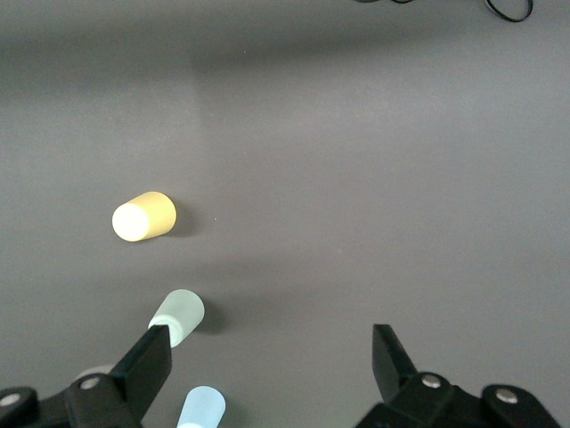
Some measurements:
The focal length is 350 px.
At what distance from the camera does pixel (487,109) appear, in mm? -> Approx. 538 mm
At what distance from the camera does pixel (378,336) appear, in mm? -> Approx. 141 mm
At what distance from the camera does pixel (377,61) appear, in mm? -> Approx. 532 mm
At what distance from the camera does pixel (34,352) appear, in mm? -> Approx. 643 mm
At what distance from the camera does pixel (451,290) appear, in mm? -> Approx. 591 mm
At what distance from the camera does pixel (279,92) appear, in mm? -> Approx. 546 mm
